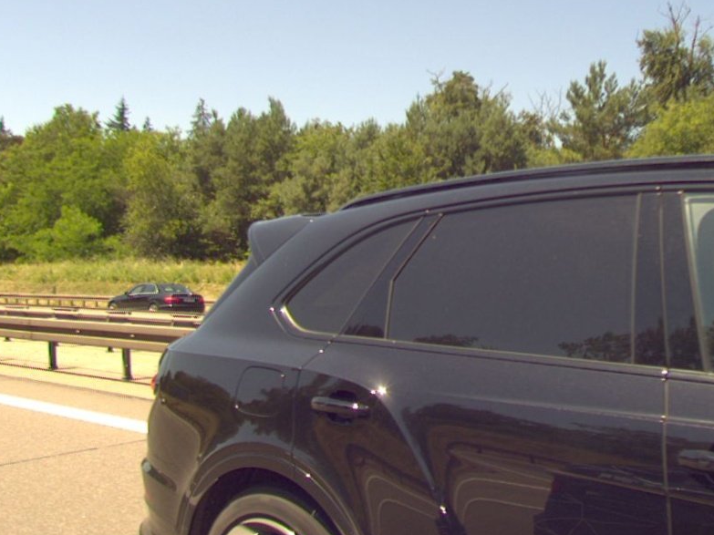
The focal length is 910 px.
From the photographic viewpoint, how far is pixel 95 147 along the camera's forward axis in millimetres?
77003

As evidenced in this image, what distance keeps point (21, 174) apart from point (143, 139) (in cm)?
1167

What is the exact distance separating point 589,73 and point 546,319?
5173 cm

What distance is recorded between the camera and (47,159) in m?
80.3

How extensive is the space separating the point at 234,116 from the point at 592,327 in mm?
77721

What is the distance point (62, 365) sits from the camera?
13.9m

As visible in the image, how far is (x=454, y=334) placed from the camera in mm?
3334

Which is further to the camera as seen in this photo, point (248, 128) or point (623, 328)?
point (248, 128)

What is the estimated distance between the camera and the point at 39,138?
7976cm

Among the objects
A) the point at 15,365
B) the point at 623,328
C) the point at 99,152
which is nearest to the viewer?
the point at 623,328

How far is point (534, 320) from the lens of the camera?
3825 millimetres

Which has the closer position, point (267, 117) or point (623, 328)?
point (623, 328)

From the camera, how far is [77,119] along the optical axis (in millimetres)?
80539

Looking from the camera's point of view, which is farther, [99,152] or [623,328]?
[99,152]

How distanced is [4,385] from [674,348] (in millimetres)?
10009

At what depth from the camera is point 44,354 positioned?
15.8 meters

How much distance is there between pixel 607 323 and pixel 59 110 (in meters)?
82.3

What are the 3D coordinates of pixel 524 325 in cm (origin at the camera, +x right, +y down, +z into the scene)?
(60, 20, 319)

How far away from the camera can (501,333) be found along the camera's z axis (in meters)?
3.50

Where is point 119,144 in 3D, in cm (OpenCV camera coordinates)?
(-1962, -998, 7700)

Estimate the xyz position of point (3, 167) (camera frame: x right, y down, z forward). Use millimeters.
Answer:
(-30371, -8443, 80743)

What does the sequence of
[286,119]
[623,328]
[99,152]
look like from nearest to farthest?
[623,328], [286,119], [99,152]

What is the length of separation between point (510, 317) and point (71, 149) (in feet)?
257
